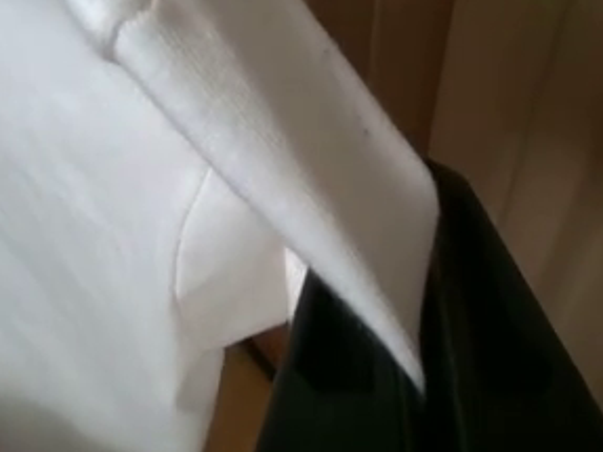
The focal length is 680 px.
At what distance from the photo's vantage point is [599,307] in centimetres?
93.7

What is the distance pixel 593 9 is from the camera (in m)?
0.615

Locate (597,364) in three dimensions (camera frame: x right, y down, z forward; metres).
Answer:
(0.462, 0.216, 1.020)

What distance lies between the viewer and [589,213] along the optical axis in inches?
32.46

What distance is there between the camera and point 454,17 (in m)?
0.774

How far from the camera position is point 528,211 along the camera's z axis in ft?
3.017

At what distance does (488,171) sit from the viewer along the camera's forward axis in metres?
0.929

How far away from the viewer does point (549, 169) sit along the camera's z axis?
2.707ft

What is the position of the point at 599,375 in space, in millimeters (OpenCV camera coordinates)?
(470, 235, 1031)

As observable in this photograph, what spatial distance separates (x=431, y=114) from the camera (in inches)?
36.61

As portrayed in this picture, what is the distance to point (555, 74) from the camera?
27.93 inches

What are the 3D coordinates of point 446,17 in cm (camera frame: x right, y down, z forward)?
(17.3, -24.7, 78.3)
